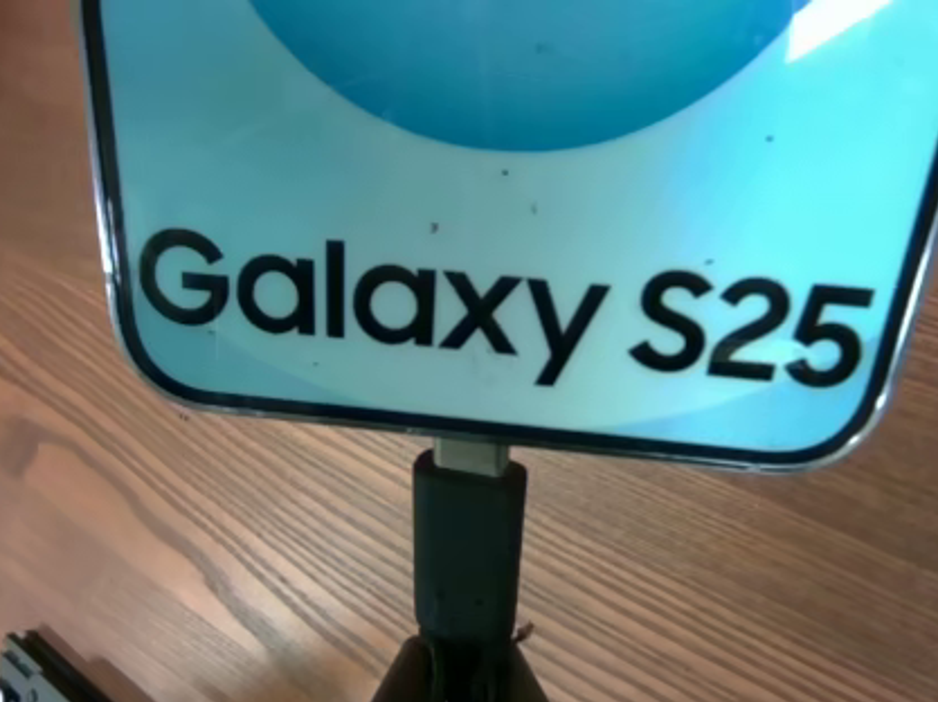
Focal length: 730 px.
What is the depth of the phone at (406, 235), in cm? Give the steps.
Physical span ≈ 6.9 cm
Endpoints: (102, 235), (936, 235)
Span in the image = 936 - 102 = 834 px
Depth = focal length · physical span / span in the image = 730 · 6.9 / 834 = 6.0 cm
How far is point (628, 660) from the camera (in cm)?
31.4
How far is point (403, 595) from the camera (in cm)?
36.8
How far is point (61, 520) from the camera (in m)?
0.496
